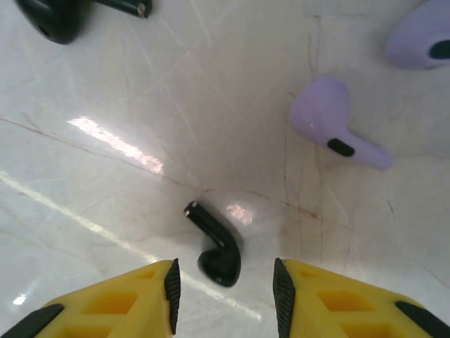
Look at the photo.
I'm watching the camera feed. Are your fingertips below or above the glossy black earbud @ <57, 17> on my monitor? The fingertips appear below the glossy black earbud @ <57, 17> in the frame.
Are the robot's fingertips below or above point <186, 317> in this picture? In the picture, the robot's fingertips are above point <186, 317>.
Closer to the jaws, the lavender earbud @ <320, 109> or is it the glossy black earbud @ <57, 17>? Relative to the fingertips, the closer of the lavender earbud @ <320, 109> and the glossy black earbud @ <57, 17> is the lavender earbud.
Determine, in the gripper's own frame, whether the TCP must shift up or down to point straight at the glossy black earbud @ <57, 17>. In the tool frame, the vertical direction toward the glossy black earbud @ <57, 17> is up.
